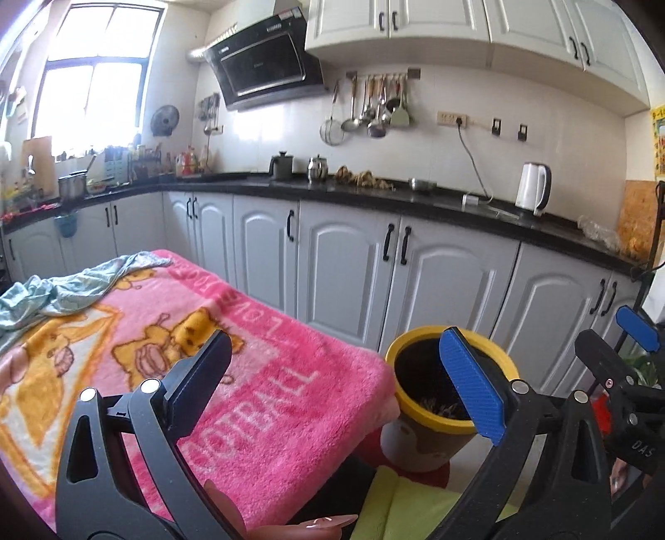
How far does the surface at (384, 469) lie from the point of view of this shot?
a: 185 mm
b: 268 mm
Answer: b
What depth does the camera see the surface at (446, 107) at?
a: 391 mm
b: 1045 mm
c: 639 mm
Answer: b
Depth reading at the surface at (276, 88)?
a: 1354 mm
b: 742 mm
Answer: a
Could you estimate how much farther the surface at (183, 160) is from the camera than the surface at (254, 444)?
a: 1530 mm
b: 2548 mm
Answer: a
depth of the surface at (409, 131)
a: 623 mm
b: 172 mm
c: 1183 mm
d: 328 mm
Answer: c
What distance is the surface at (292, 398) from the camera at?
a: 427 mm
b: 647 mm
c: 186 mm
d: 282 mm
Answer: d
